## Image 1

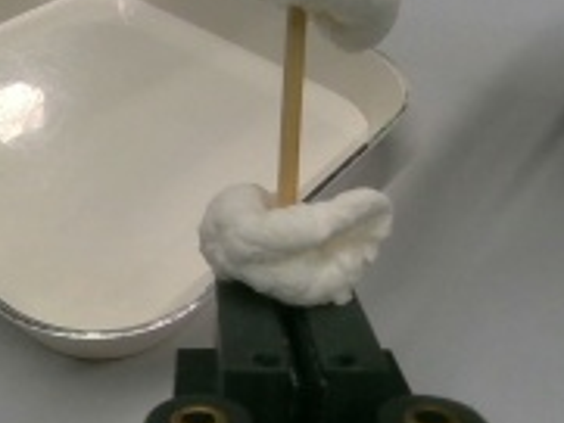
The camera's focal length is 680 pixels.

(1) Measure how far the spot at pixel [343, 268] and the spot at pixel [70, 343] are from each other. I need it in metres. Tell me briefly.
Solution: Roughly 0.068 metres in a straight line.
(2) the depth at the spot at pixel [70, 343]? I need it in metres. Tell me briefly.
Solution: About 0.135 metres.
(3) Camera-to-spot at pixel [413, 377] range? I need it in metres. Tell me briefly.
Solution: 0.161 metres or so.
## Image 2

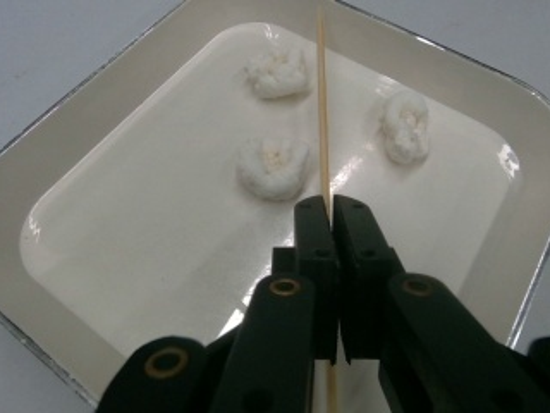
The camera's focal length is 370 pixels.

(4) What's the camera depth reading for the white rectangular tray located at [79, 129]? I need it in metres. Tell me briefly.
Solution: 0.131 metres or so.
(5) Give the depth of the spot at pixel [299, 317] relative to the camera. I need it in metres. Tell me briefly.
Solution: Depth: 0.062 metres.
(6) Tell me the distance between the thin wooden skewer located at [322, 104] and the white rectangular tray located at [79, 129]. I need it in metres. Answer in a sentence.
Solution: That's roughly 0.087 metres.
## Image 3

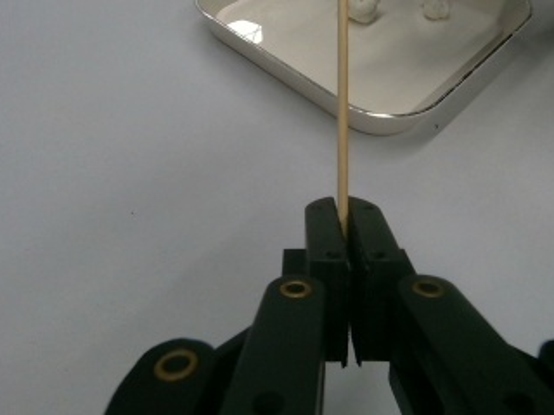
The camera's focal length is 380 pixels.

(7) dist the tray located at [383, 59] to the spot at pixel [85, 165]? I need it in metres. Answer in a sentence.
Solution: That's roughly 0.158 metres.
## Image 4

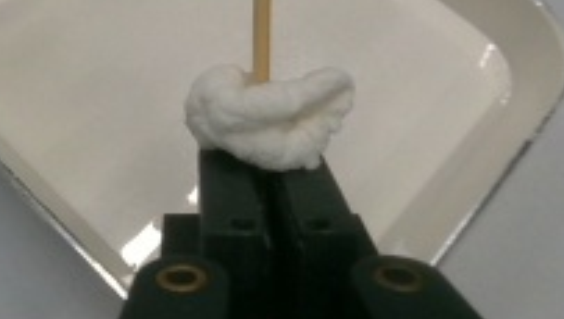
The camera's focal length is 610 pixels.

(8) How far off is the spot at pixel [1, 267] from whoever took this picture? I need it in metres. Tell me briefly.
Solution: Looks like 0.139 metres.
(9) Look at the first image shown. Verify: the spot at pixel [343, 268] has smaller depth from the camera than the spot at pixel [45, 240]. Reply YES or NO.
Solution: YES
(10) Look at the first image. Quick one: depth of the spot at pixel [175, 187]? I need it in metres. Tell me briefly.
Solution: Close to 0.193 metres.
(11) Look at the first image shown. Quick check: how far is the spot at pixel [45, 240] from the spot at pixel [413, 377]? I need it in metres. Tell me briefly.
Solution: Looks like 0.098 metres.
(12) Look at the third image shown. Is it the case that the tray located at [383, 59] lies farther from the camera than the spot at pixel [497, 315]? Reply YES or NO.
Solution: YES
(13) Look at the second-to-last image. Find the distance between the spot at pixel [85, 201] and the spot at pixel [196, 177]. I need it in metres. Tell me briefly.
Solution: Around 0.045 metres, point to point.
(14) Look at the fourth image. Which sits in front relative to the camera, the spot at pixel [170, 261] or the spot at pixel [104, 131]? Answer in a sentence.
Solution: The nearer one is the spot at pixel [170, 261].
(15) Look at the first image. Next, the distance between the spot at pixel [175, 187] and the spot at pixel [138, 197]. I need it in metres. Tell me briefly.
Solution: 0.011 metres or so.
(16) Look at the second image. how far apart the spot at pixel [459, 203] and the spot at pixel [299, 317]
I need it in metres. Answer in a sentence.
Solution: My estimate is 0.087 metres.
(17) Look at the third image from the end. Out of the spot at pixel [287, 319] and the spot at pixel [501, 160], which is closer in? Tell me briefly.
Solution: The spot at pixel [287, 319].
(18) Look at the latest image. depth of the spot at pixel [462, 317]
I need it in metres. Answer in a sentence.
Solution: It's about 0.067 metres away.
